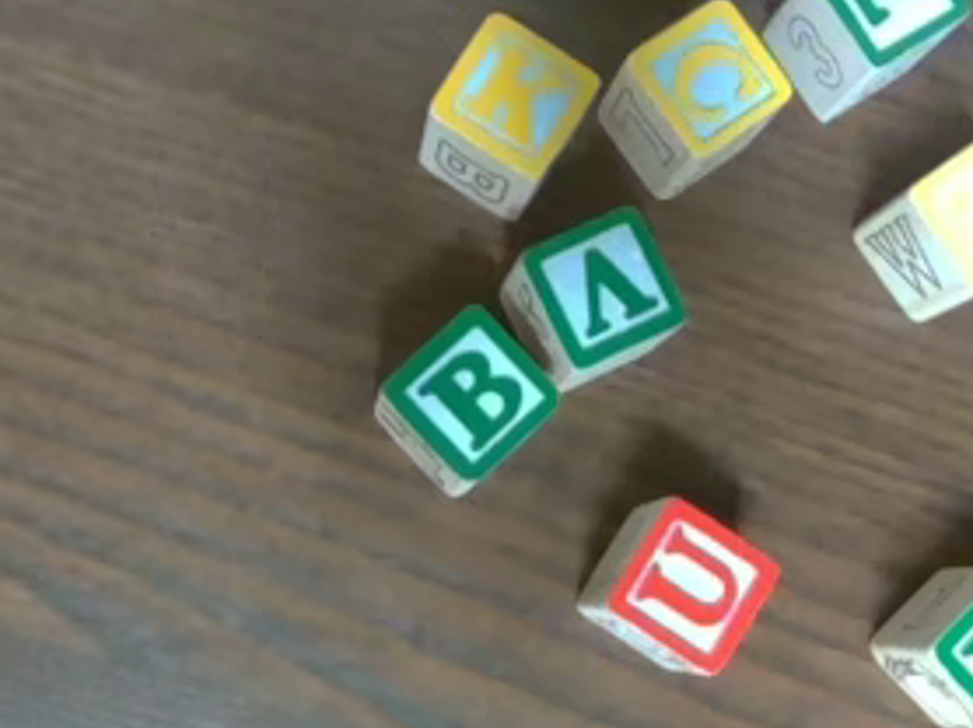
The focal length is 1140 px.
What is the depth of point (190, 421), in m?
0.279
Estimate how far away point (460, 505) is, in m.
0.282
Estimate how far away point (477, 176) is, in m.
0.272
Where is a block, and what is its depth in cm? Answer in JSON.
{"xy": [519, 89], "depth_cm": 25.9}
